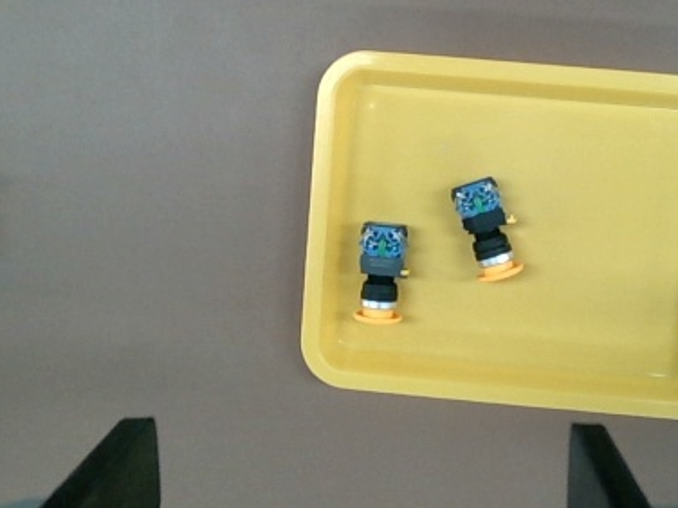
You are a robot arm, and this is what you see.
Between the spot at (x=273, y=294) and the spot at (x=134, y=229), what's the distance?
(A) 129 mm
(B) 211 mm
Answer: A
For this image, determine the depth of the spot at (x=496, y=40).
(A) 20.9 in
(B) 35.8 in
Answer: A
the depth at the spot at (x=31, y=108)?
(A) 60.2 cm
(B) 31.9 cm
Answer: A
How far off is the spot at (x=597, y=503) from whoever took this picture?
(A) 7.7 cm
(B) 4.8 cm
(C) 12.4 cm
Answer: C
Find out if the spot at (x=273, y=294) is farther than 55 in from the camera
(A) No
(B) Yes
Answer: A
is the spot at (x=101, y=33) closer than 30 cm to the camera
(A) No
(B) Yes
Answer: A
